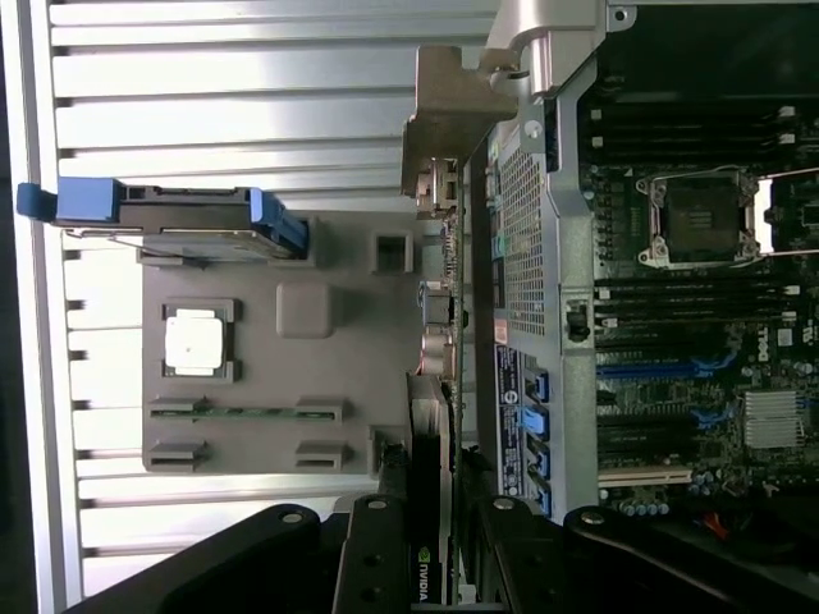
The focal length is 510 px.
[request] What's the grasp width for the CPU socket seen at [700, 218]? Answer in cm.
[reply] About 8 centimetres across.
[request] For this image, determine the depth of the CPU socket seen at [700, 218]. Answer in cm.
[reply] Its depth is about 39 centimetres.
